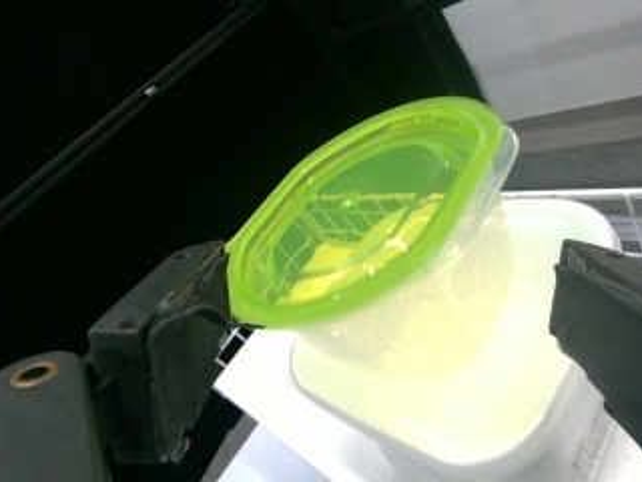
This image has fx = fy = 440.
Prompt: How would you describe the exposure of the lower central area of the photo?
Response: The lower central area is very bright and appears overexposed.

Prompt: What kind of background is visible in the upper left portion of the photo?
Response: A very dark, nearly black background

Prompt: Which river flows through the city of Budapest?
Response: The Danube

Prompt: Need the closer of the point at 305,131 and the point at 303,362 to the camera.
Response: The closer one is the point at 303,362.

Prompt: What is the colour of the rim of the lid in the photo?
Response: Bright lime green

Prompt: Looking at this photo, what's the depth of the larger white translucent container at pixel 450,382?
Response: Depth: 14.5 cm.

